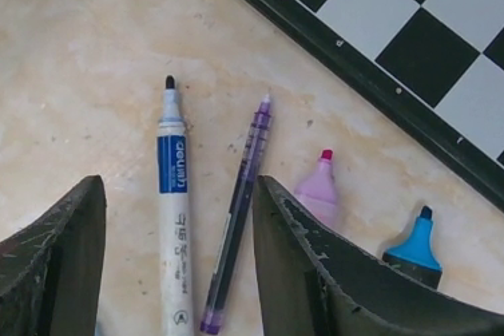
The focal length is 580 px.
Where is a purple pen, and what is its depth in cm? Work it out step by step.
Pixel: (260, 126)
Edge pixels: (209, 334), (266, 96)
Apparent size = √((266 - 209)² + (334 - 96)²) = 245 px
Physical size ≈ 11.8 cm
Distance = focal length · physical size / apparent size = 580 · 11.8 / 245 = 27.9 cm
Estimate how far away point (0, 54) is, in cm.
31.2
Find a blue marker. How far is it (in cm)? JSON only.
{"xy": [409, 256], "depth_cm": 26.7}
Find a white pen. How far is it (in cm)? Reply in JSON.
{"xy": [177, 305], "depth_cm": 27.2}
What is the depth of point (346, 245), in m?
0.100
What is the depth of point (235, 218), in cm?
28.2
